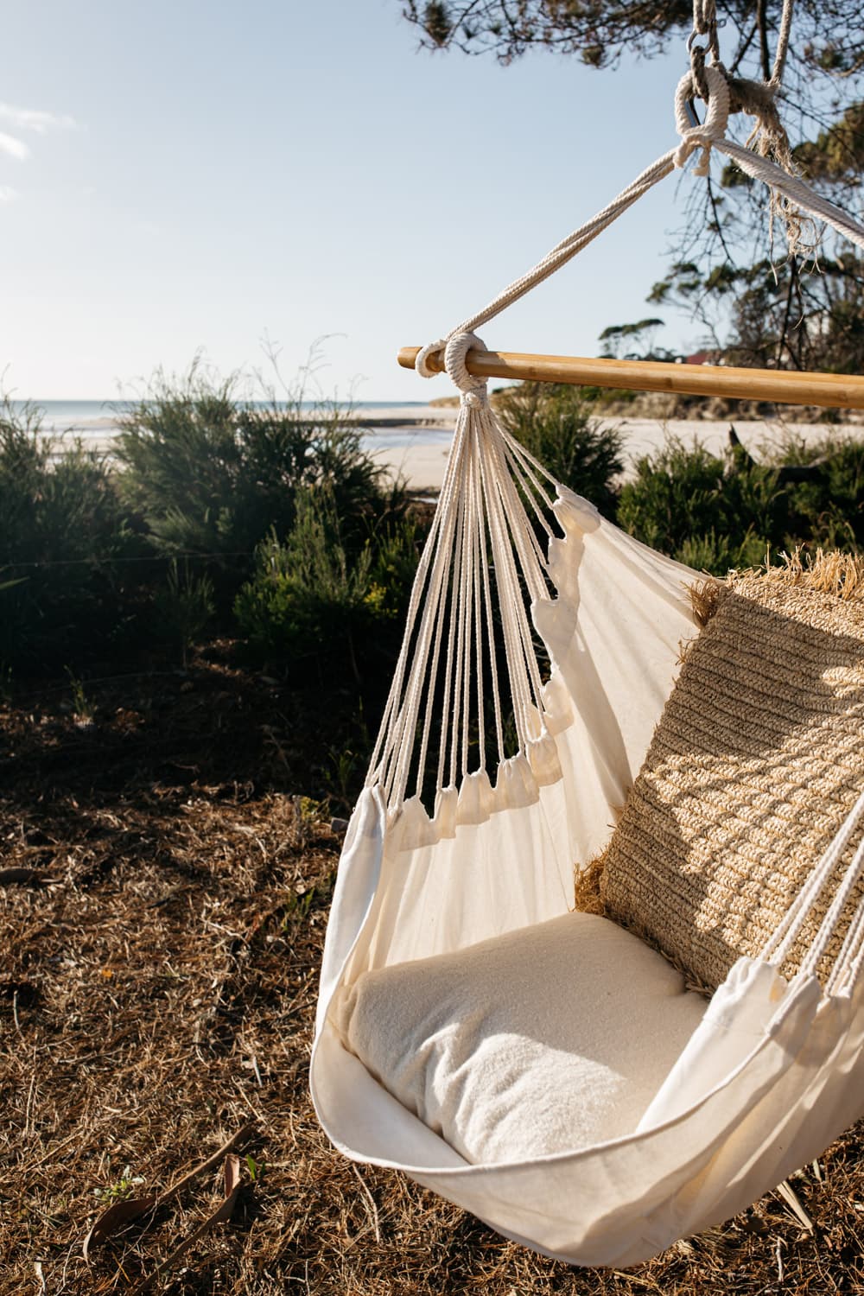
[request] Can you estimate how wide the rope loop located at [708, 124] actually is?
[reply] 0.06 m
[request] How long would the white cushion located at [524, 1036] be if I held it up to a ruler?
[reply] 0.42 m
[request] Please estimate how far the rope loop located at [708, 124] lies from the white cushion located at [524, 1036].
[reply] 1.10 m
